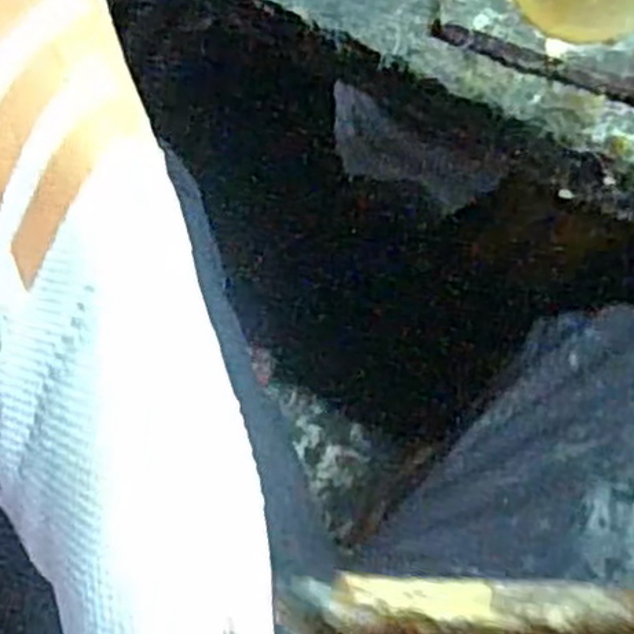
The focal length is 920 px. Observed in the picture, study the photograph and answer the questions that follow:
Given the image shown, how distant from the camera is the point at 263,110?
0.47 m

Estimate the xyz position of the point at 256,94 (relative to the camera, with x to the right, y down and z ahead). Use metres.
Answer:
(-0.032, -0.115, 0.472)

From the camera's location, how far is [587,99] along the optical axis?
1.498ft

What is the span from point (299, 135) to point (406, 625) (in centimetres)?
37.2

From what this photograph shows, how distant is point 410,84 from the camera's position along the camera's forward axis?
18.23 inches

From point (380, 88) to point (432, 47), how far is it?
0.03 meters

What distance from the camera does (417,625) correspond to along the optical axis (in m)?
0.13

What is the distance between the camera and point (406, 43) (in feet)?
1.52

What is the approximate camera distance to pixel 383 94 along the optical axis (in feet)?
1.53

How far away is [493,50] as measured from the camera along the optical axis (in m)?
0.46

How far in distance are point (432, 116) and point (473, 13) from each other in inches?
2.05

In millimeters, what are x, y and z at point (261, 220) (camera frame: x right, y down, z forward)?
(-30, -51, 486)

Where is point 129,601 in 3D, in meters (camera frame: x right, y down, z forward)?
(-0.031, 0.046, 0.149)

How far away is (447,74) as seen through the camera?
1.508 feet

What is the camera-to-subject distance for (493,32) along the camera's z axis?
45.0 centimetres
